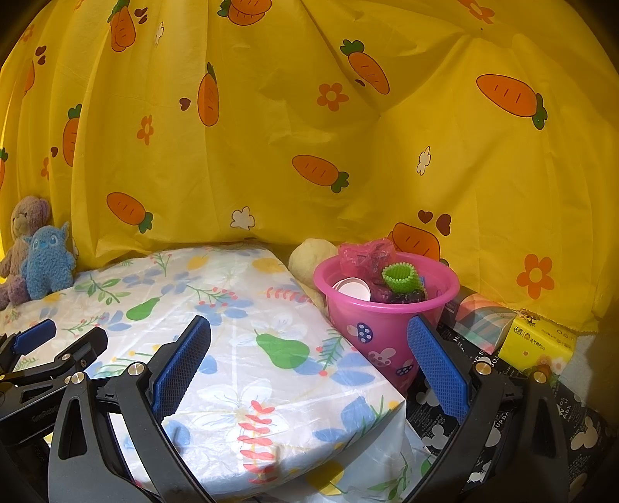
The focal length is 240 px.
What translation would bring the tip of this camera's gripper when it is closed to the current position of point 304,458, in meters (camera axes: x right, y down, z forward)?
(-0.005, 0.163, 0.039)

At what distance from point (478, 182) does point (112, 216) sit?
0.914m

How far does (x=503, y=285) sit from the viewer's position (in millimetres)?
357

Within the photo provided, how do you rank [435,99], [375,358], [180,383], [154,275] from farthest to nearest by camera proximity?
1. [154,275]
2. [435,99]
3. [375,358]
4. [180,383]

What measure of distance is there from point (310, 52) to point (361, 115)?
0.231 meters

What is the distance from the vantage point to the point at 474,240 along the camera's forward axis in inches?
16.52

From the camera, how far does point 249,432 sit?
189 millimetres

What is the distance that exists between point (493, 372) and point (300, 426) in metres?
0.211

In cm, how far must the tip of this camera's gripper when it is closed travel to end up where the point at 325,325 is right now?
24.5

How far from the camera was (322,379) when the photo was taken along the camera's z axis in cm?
26.5

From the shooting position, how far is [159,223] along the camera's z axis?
1.868 feet

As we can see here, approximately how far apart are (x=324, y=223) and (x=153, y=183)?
1.675 feet

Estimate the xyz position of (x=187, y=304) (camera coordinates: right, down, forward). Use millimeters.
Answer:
(-229, 97, 408)

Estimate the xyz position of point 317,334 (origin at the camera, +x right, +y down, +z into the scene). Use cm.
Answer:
(1.4, 12.1, 34.6)

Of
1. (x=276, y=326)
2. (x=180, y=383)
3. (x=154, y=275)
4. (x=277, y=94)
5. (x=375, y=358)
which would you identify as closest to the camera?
(x=180, y=383)

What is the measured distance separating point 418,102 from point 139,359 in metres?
0.761

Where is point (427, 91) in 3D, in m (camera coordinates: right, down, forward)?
(0.282, -0.382, 0.413)

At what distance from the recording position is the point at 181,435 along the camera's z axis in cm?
16.9

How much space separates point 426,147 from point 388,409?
1.747 ft

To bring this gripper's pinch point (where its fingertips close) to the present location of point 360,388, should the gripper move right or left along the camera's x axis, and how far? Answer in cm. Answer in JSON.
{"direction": "right", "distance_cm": 6.2}

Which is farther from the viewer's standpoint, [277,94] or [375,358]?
[277,94]

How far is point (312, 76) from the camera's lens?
0.500 meters

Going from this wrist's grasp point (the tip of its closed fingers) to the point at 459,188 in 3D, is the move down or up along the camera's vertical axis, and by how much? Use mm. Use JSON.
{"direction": "up", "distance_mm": 176}

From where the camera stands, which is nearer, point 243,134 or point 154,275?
point 154,275

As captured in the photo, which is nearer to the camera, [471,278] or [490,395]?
[490,395]

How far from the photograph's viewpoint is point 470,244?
1.415 ft

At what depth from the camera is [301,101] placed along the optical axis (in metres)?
0.556
